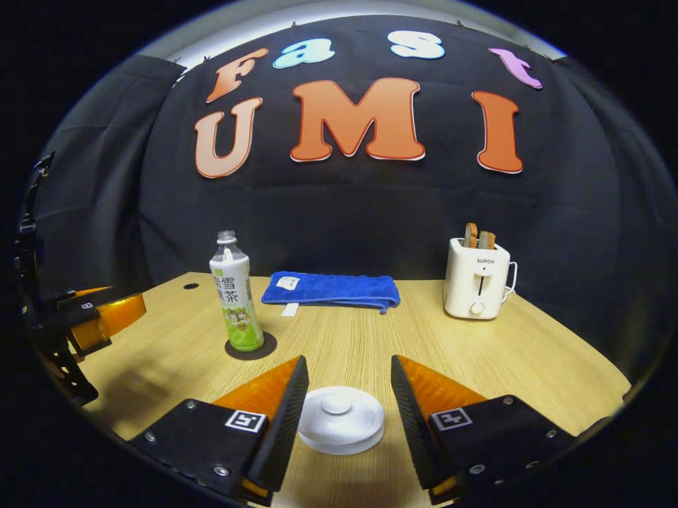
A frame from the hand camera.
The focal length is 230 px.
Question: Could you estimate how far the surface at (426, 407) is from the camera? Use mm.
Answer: 73

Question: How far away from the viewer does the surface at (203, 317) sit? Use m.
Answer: 0.451

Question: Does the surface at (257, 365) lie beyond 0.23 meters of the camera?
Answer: yes

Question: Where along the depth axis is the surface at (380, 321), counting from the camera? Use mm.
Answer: 467

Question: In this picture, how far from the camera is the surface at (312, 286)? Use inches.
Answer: 24.0

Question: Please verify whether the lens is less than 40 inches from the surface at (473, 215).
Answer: yes

